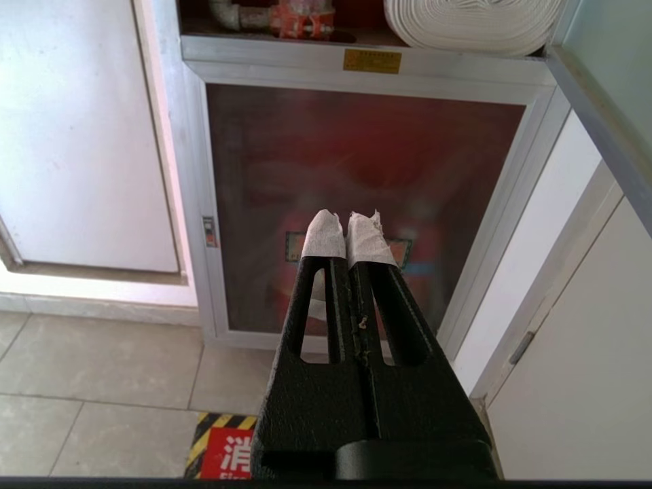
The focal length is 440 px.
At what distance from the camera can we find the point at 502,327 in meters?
0.988

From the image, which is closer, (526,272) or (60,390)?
(526,272)

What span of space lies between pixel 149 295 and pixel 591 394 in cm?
122.6

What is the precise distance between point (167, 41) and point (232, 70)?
0.114 meters

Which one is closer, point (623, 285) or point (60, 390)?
point (623, 285)

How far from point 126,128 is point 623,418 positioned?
1137 mm

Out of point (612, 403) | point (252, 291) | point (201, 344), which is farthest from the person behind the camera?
point (201, 344)

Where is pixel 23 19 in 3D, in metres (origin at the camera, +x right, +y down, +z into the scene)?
(-0.640, -0.476, 0.892)

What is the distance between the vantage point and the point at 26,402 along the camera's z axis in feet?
4.005

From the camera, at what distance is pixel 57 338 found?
1387 millimetres

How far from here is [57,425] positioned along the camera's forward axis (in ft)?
3.897

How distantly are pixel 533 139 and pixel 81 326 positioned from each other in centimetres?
142.8

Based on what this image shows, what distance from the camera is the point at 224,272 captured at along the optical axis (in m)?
1.060

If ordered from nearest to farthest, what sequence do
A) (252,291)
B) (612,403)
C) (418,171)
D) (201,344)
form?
(612,403)
(418,171)
(252,291)
(201,344)

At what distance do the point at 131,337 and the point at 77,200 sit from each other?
490 millimetres

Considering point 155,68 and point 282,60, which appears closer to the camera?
point 282,60

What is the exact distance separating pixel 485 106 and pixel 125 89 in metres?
0.780

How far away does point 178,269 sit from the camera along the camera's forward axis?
4.537 ft

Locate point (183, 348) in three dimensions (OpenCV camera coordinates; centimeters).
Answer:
(-46.7, 34.1, 141.6)

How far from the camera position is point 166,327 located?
1469 millimetres

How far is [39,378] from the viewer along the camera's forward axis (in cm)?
127.7

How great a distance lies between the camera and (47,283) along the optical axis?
138.8 cm

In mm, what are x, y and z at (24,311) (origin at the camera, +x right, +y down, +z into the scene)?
(-1034, 229, 1448)
